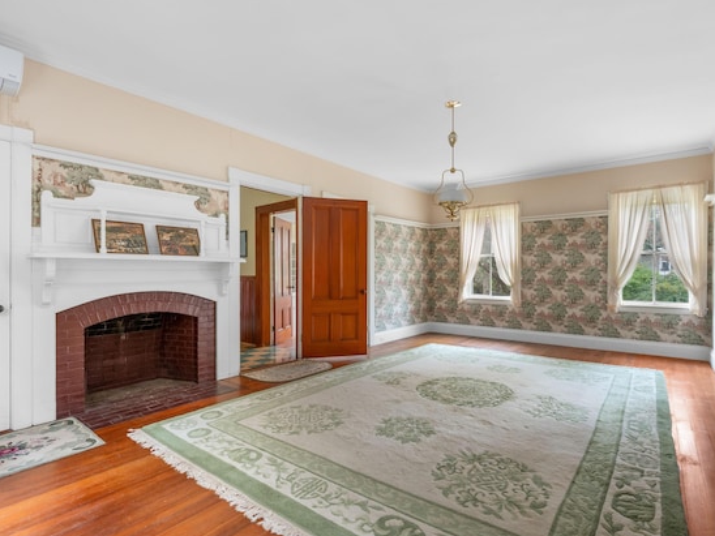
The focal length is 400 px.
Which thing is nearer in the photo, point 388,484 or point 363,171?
point 388,484

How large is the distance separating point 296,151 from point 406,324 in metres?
3.67

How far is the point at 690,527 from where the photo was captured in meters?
1.79

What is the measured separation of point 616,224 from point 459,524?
215 inches

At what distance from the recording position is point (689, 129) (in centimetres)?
451

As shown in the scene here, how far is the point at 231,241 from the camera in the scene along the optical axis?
4.46 meters

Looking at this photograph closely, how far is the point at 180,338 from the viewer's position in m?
4.35

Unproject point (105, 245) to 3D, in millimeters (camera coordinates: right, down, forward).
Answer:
(-2080, -184, 3368)

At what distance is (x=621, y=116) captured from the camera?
13.8 ft

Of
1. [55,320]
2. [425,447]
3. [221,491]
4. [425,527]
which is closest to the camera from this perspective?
[425,527]

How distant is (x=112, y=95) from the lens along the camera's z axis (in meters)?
3.63

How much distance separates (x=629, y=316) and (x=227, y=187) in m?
5.85

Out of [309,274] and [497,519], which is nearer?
[497,519]

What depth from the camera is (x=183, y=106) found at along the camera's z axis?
4.07 meters

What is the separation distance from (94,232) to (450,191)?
10.8ft

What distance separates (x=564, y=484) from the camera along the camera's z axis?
216 cm

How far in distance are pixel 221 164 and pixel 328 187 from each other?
5.72ft

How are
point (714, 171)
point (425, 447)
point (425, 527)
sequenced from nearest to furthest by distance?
point (425, 527) → point (425, 447) → point (714, 171)

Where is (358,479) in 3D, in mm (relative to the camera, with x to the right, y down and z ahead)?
(8, 1217, 2270)

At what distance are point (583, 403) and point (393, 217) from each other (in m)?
4.37

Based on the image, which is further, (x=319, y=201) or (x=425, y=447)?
(x=319, y=201)

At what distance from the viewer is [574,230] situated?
20.1 ft

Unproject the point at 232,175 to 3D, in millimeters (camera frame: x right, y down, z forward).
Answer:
(-1386, -1039, 4503)
